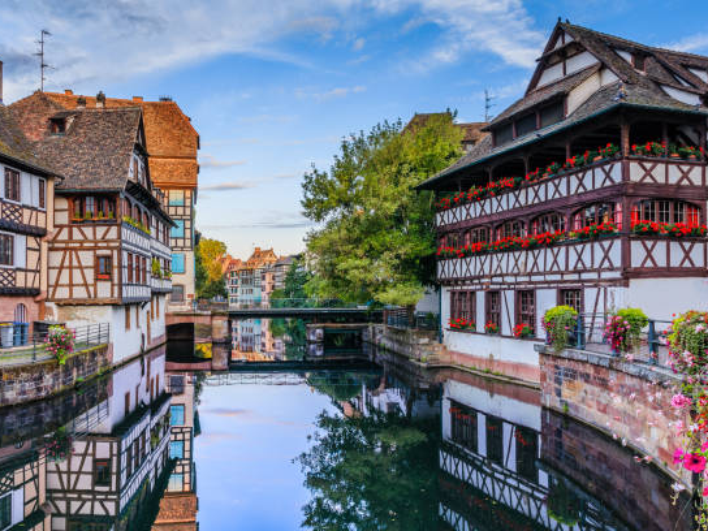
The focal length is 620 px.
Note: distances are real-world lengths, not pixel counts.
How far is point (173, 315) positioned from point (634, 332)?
3324cm

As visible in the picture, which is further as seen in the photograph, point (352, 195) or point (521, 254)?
point (352, 195)

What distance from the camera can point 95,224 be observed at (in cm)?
2457

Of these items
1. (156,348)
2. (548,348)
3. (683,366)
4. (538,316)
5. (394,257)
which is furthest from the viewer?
(156,348)

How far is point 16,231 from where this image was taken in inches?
845

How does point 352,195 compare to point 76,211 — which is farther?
point 352,195

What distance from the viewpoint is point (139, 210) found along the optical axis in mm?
29461

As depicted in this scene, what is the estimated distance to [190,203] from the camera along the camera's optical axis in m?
45.3

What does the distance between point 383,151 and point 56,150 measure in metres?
15.4

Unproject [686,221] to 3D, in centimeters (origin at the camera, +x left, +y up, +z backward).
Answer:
(-981, 129, -1824)

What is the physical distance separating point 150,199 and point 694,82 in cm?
2323

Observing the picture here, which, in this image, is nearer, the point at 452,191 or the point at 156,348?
the point at 452,191

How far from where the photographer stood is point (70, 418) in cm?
1616

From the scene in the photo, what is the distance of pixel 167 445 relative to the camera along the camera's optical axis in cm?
1495

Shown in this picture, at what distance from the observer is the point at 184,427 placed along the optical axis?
666 inches

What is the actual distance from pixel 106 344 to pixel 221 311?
17.2 m

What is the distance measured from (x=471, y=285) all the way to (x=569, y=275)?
21.0 feet

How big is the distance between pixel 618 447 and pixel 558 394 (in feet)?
12.0

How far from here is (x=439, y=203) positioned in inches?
1087

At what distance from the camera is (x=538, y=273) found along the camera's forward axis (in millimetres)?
20819

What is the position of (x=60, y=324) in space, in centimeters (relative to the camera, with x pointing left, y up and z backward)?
(968, -195, -2022)

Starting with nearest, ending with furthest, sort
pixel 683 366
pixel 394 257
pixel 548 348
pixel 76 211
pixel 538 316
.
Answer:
1. pixel 683 366
2. pixel 548 348
3. pixel 538 316
4. pixel 76 211
5. pixel 394 257

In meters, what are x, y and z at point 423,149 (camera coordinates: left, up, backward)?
(-3.57, 5.97, -31.59)
